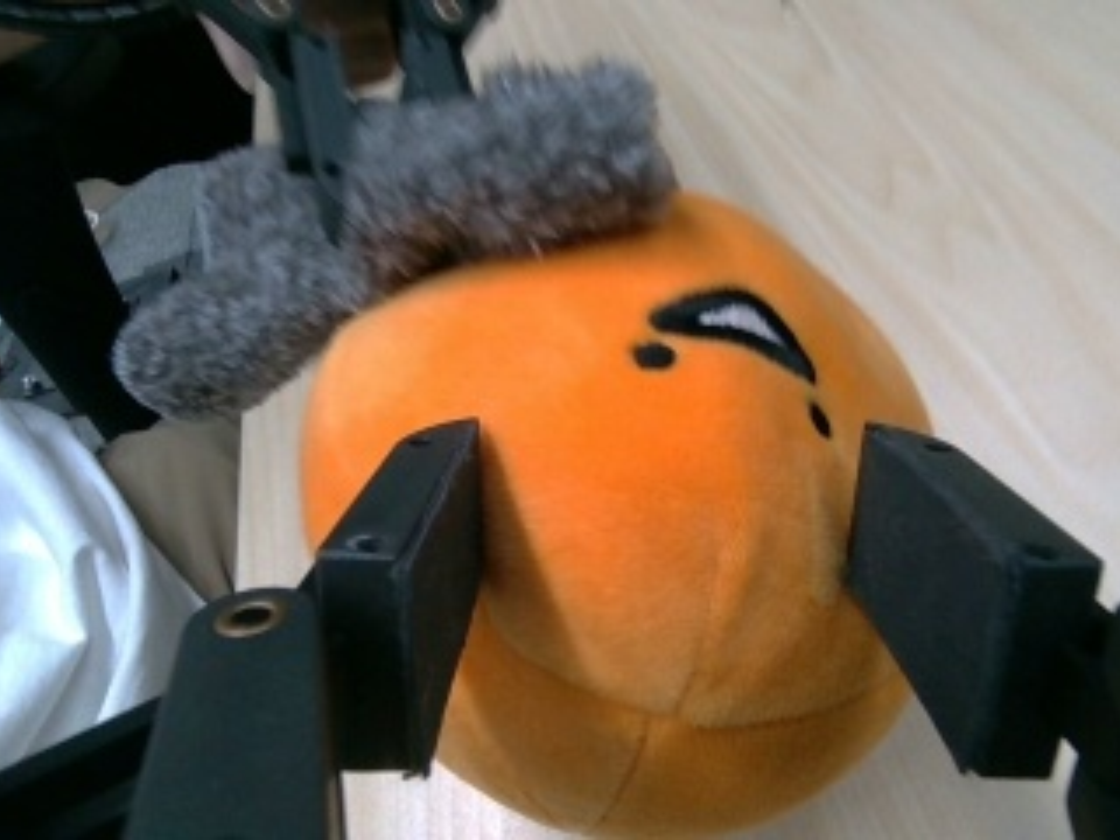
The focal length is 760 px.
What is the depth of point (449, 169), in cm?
12.8
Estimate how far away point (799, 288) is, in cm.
13.5
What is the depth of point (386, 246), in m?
0.140
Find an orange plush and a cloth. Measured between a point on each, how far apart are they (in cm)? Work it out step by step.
Orange plush: at (670, 372), depth ≈ 10.1 cm
Cloth: at (26, 603), depth ≈ 28.5 cm
Gap across the image ≈ 23.7 cm
Depth gap = 28.5 - 10.1 = 18.4 cm
Total distance = √(gap across the image² + depth gap²) = √(23.7² + 18.4²) = 30.0 cm
